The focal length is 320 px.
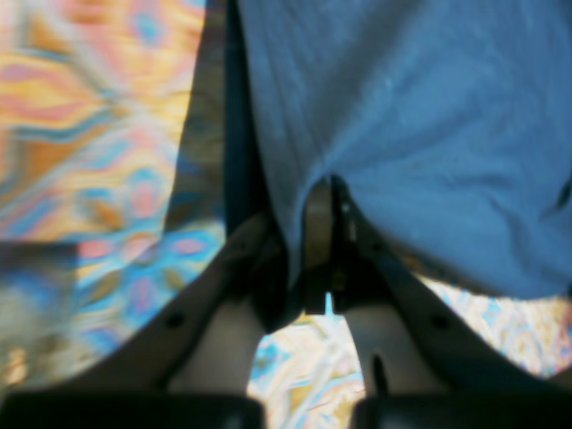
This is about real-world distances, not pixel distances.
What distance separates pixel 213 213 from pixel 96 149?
0.190ft

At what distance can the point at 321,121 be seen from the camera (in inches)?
7.02

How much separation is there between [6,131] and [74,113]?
0.080 feet

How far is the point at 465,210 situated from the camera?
0.795 feet

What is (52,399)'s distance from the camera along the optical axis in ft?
0.136

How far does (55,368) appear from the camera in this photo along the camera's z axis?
14.3 centimetres

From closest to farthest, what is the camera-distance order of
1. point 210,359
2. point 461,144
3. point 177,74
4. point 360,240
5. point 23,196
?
point 210,359
point 360,240
point 23,196
point 177,74
point 461,144

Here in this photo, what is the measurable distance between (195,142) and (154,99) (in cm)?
2.6

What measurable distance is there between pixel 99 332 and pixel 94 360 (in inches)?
0.48

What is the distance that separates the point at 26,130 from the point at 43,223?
1.49 inches

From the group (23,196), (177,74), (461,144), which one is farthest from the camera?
(461,144)

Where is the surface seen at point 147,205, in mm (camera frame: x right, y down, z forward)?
(-64, -4, 159)

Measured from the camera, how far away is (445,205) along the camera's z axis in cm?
23.2

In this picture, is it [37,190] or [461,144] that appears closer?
[37,190]

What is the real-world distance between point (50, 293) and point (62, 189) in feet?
0.142

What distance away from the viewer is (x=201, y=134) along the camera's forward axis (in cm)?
17.0

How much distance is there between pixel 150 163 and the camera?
0.160 metres

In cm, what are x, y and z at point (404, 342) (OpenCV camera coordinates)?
(2.4, 2.5, 6.2)

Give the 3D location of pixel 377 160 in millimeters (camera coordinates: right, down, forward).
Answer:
(57, -33, 197)

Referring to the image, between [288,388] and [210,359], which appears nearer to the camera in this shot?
[210,359]

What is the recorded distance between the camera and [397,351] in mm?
65

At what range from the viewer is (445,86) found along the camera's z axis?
0.755 feet

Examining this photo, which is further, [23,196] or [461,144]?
[461,144]
